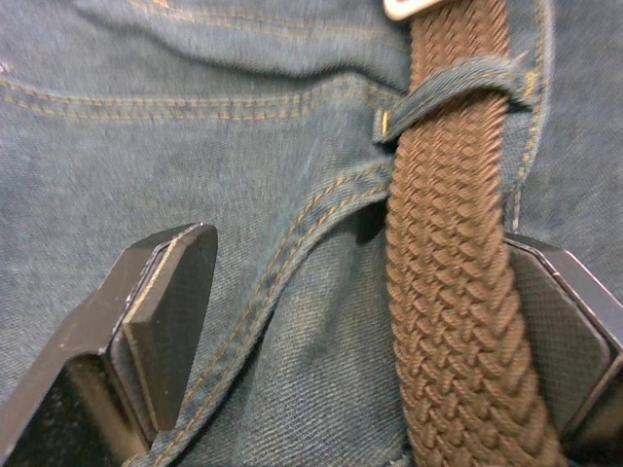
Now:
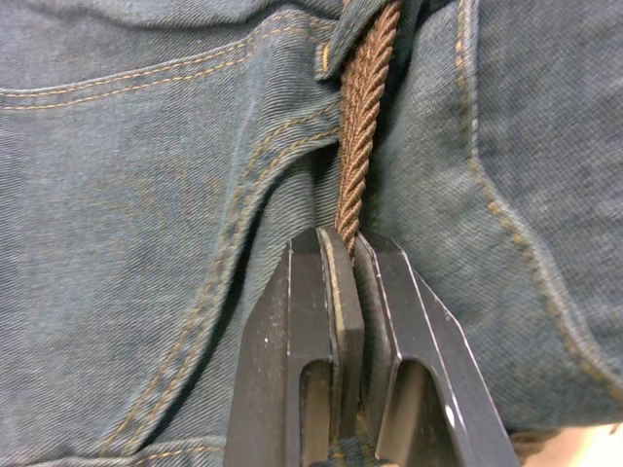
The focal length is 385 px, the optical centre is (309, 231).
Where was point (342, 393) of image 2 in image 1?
on the gripper
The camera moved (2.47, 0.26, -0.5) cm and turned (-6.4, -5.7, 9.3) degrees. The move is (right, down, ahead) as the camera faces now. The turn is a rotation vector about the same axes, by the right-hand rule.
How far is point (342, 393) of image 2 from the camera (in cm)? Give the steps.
In image 1: it moves with the camera, so can't triangulate
Depth by eye ≈ 6.4 cm
